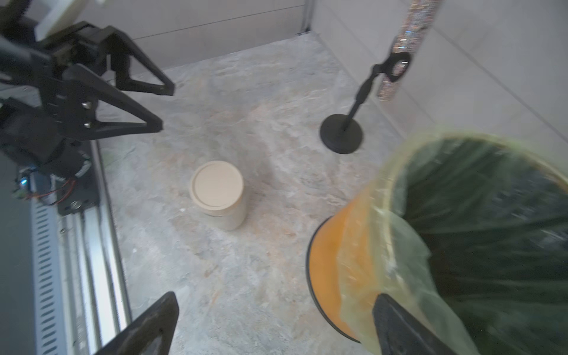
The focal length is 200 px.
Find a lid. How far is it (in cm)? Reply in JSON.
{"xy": [217, 182], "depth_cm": 31.3}
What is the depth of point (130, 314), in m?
0.352
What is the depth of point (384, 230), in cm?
16.1
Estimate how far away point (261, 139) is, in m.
0.528
